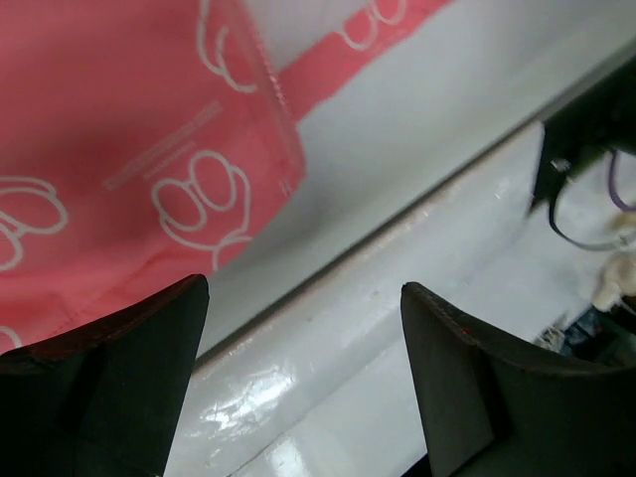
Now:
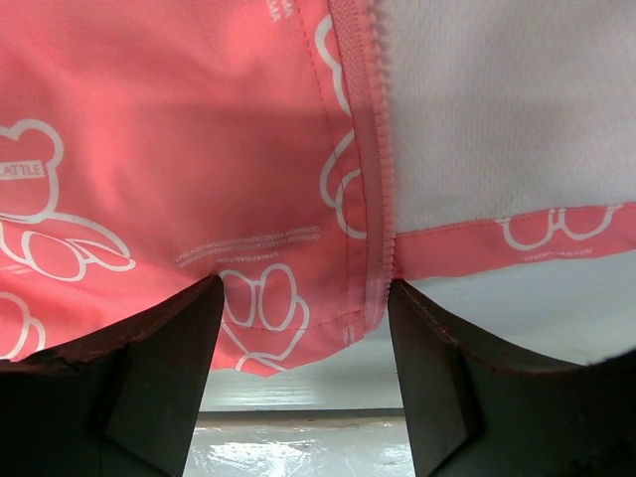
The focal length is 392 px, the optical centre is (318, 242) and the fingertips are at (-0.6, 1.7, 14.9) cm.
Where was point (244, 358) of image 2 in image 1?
[215, 253]
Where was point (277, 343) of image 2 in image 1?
[235, 217]
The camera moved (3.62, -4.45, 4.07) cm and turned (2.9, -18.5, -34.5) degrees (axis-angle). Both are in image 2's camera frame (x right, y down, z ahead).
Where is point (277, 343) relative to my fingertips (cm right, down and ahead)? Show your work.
In image 1: (235, 217)
Lens distortion: small
With the camera's turn undone = (235, 217) rotated by (-2.9, 18.5, 34.5) degrees = (378, 231)
Shift in y = 231 - 343 = -112 px
Pixels from centre = 231 - 242 = -11 px
Depth = (focal length · move down - pixels from centre · move ahead) / shift = (392 · (-4.45) - (-11) · 4.07) / (-112) = (-1744.4 - (-44.77)) / (-112) = -1699.63 / (-112) = 15.2 cm
Right of the camera = (x - centre x) · depth / focal length = (277 - 318) · 15.2 / 392 = -1.6 cm
Down from the camera = (y - centre y) · depth / focal length = (343 - 242) · 15.2 / 392 = 3.9 cm
Offset = (right, down, depth) - fingertips = (-1.6, 3.9, 15.2) - (-0.6, 1.7, 14.9) = (-1.0, 2.2, 0.3) cm
Is that point where the fingertips would close? maybe
